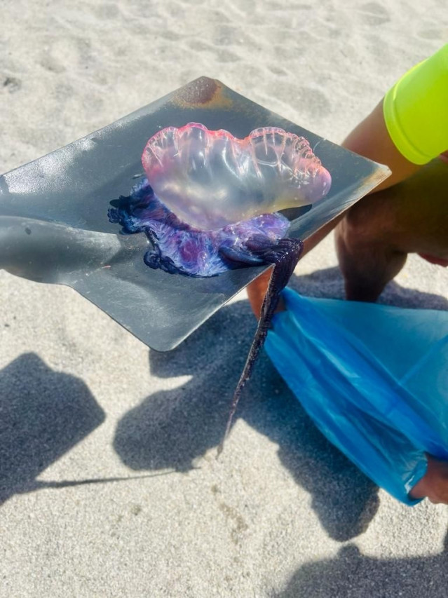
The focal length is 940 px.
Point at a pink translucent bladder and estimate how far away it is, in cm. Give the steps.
Location: (231, 173)
Edges: (144, 169), (329, 176)
Span in pixels = √((329 − 144)² + (176 − 169)²) = 185 px
Real span ≈ 15.7 cm
Distance = focal length × real span / span in pixels = 940 × 15.7 / 185 = 79.8 cm
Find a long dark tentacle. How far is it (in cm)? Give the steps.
Location: (269, 306)
Edges: (219, 455), (290, 240)
Span in pixels = √((290 − 219)² + (455 − 240)²) = 226 px
Real span ≈ 17.8 cm
Distance = focal length × real span / span in pixels = 940 × 17.8 / 226 = 74.0 cm
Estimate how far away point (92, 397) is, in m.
0.90
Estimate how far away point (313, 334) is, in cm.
89.9
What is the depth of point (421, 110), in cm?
79.6
